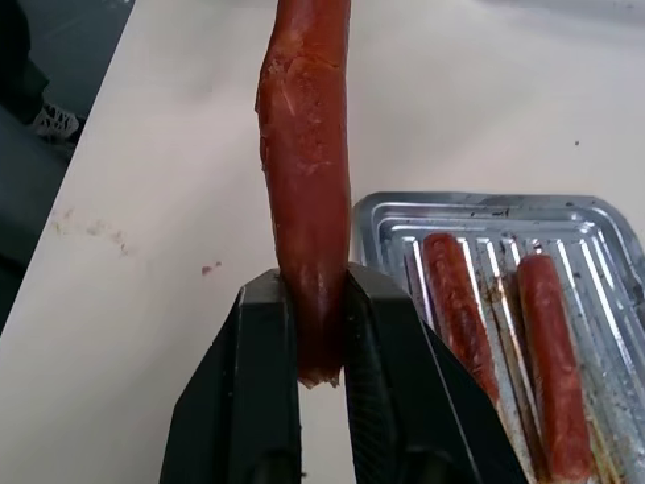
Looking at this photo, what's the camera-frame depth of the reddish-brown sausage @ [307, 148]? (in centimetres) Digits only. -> 9.0
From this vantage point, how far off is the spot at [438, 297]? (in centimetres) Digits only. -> 22.6
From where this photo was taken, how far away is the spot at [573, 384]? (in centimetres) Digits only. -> 20.6
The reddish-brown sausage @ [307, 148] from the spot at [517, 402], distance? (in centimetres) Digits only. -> 17.2
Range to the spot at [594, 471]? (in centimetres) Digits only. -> 20.7
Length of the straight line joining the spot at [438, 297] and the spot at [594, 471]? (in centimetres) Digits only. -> 8.8
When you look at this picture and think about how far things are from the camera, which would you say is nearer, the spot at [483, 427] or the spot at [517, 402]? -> spot at [483, 427]
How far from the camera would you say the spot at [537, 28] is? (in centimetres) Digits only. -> 34.9
